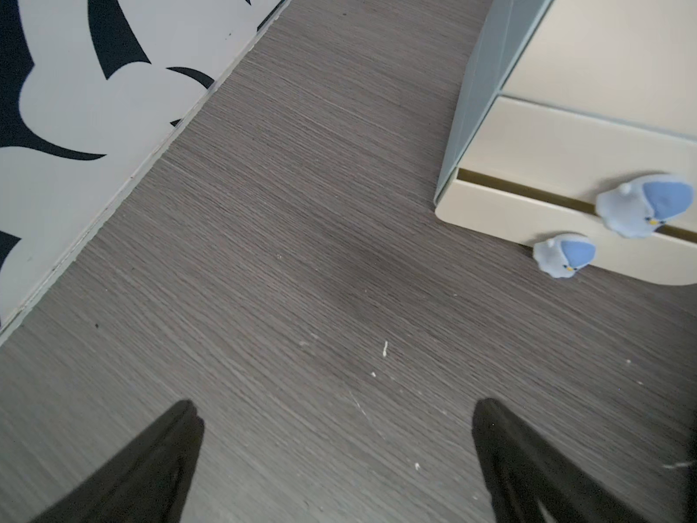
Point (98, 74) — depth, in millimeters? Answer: Maybe 234 mm.
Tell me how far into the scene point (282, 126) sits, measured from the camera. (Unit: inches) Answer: I'd estimate 10.6 in.
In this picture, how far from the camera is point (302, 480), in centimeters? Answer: 18.7 cm from the camera.
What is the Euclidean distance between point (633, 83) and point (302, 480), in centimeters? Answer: Looks like 24.3 cm.
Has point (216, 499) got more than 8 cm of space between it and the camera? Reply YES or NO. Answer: YES
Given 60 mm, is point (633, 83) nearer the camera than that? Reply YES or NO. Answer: NO
